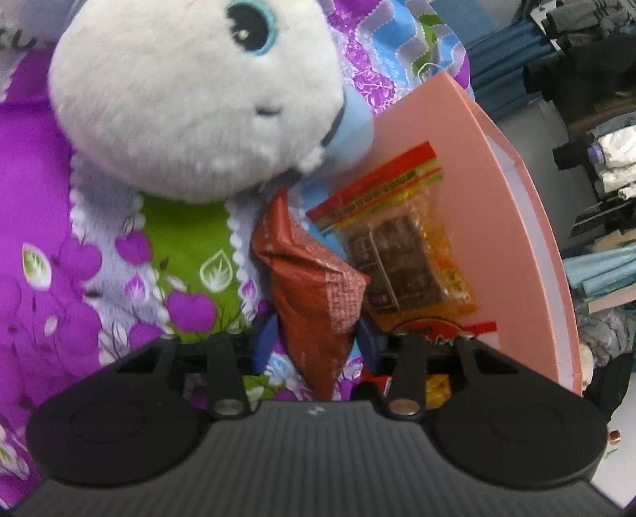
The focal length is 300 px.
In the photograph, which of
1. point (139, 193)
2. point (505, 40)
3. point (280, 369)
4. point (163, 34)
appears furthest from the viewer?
point (505, 40)

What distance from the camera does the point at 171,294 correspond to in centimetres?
12.0

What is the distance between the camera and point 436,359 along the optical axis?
0.091 m

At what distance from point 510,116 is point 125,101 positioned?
97.01 inches

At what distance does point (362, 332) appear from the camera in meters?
0.124

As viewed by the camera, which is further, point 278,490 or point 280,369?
point 280,369

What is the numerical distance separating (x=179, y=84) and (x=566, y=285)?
0.467 meters

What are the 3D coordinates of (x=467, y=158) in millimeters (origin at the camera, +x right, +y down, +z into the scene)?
(78, -47, 135)

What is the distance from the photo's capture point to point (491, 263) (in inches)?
5.12

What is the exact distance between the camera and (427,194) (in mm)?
141

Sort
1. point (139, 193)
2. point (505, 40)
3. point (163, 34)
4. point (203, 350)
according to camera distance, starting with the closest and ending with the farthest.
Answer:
1. point (163, 34)
2. point (203, 350)
3. point (139, 193)
4. point (505, 40)

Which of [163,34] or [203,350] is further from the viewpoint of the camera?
[203,350]

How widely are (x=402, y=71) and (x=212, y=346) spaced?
0.527m

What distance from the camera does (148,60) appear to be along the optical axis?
0.063 meters

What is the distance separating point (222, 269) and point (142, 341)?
2.13 inches

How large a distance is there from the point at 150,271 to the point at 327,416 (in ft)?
0.326

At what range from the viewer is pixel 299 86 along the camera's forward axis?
9.7 cm

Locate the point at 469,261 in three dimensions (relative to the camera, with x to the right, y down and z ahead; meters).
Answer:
(0.078, 0.006, 0.137)

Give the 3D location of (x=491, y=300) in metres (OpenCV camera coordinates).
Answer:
(0.088, 0.025, 0.131)

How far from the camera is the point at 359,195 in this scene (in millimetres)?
163

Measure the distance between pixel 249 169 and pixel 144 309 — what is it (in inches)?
2.89

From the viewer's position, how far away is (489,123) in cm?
21.8

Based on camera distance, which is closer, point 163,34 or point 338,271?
point 163,34
